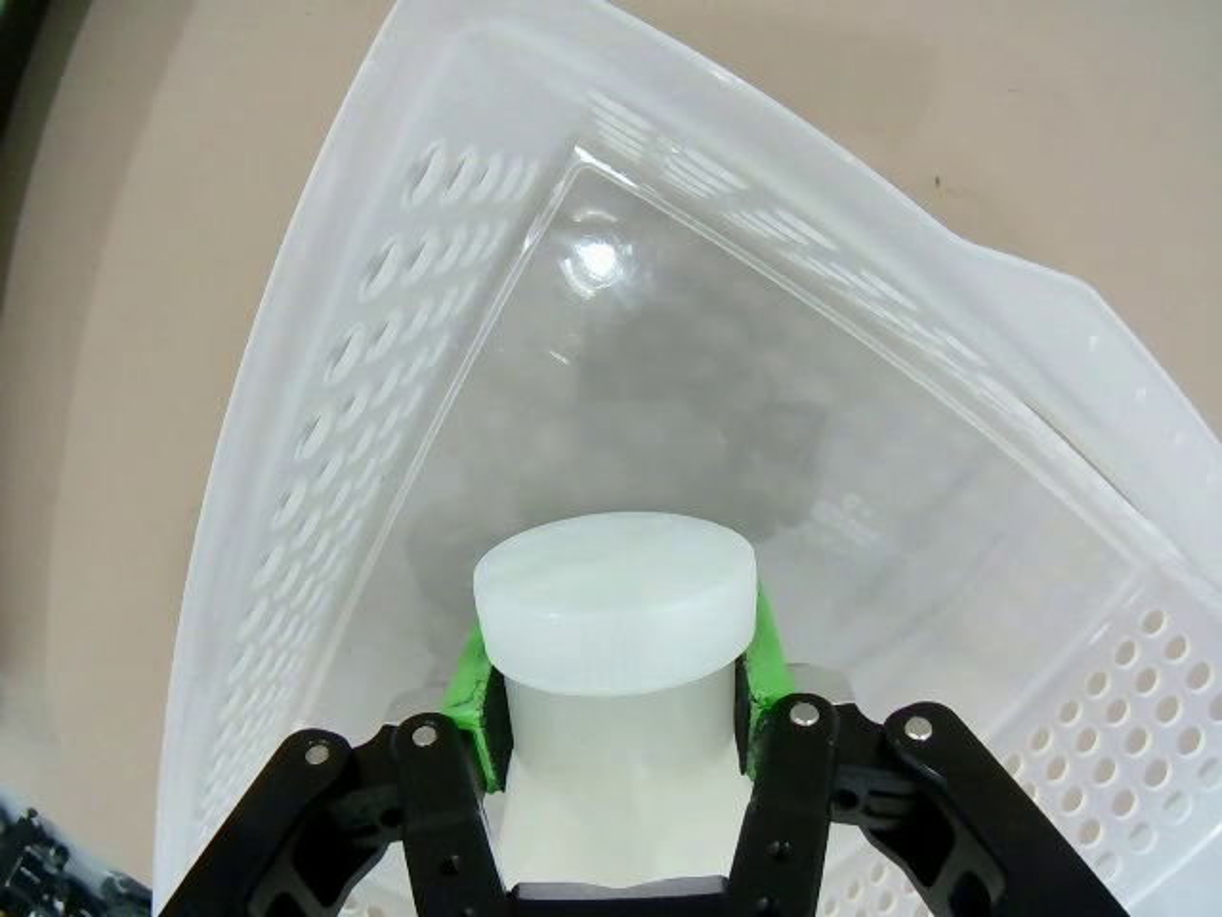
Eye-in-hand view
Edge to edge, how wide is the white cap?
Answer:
The white cap: about 5.0 cm.
